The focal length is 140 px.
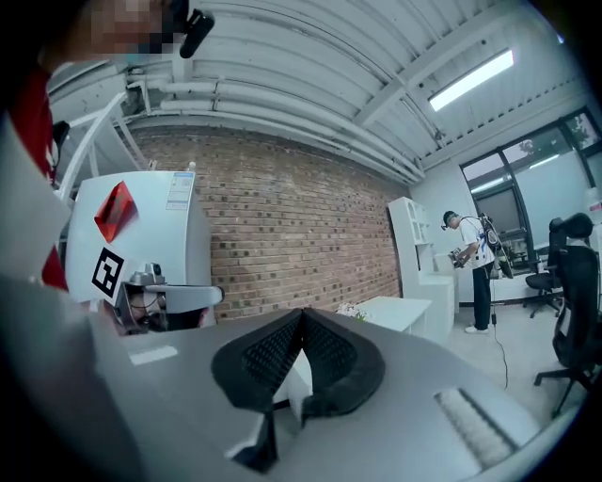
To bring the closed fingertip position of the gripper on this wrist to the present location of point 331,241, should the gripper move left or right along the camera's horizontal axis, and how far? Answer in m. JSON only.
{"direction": "right", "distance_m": 0.273}

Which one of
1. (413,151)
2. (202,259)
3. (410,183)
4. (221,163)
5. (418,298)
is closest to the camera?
(202,259)

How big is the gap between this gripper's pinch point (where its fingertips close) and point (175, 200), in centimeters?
46.3

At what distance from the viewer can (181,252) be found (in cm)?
31.7

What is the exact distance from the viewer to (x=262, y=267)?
0.993 m

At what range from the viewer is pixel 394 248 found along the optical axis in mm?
1779

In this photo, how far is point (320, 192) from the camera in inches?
53.97

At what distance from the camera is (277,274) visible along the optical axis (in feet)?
3.368

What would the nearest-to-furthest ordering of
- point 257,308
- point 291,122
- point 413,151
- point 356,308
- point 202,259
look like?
point 202,259 → point 356,308 → point 257,308 → point 291,122 → point 413,151

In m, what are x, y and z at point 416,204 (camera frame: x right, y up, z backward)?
(1.722, 0.535, -1.796)

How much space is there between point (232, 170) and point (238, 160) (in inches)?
4.89

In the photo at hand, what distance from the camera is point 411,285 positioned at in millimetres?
1487

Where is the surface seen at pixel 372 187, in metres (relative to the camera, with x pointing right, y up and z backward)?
(0.991, 0.738, -1.829)

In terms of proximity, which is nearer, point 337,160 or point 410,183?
point 337,160

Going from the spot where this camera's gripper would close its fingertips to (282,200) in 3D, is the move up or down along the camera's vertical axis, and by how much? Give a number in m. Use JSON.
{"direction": "up", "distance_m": 0.382}

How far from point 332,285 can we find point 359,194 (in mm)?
1155

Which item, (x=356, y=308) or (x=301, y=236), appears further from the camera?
(x=301, y=236)

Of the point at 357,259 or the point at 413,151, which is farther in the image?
the point at 413,151

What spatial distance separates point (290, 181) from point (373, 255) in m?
1.222

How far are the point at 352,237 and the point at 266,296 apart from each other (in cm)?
100.5

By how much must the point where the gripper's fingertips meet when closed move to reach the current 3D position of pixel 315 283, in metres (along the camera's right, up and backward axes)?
(0.112, -0.312, -1.042)

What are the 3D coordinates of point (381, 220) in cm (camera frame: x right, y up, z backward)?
(104.6, 25.6, -174.8)

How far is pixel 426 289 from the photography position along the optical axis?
1.306 meters

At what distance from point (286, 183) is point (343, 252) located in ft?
2.783

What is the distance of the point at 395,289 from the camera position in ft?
5.350

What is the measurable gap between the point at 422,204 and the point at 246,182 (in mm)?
3028

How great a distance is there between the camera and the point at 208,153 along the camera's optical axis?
0.957 metres
